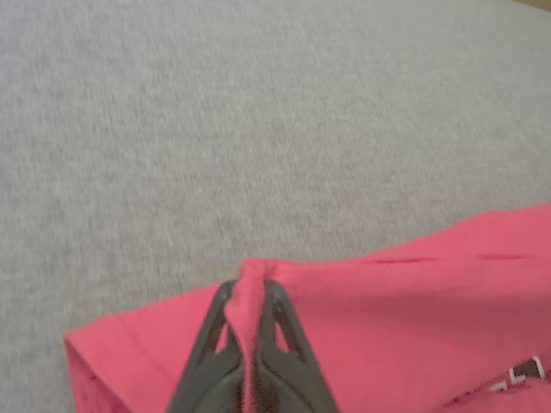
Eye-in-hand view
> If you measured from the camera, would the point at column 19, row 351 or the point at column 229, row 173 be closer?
the point at column 19, row 351
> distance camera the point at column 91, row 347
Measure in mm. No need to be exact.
143 millimetres
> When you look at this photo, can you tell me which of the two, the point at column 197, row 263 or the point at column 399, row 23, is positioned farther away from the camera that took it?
the point at column 399, row 23
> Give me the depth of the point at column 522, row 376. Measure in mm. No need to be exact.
226 millimetres
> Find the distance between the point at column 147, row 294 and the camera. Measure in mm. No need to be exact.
166 millimetres
